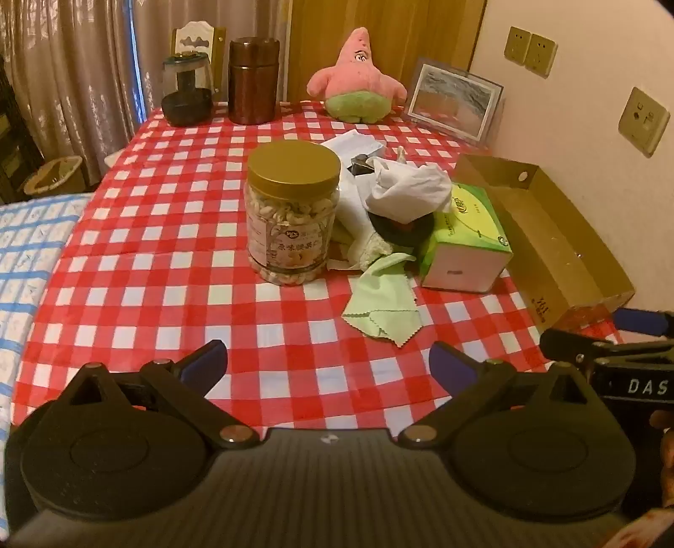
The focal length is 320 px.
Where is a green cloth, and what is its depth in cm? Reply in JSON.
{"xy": [380, 309], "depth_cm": 33.5}
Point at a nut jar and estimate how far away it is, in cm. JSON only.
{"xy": [291, 193], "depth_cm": 27.6}
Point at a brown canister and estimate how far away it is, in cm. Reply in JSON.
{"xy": [253, 57], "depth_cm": 53.5}
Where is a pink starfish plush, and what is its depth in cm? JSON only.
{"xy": [357, 92], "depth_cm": 60.8}
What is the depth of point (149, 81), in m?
1.264
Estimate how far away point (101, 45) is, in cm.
99.5
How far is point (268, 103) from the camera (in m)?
0.628
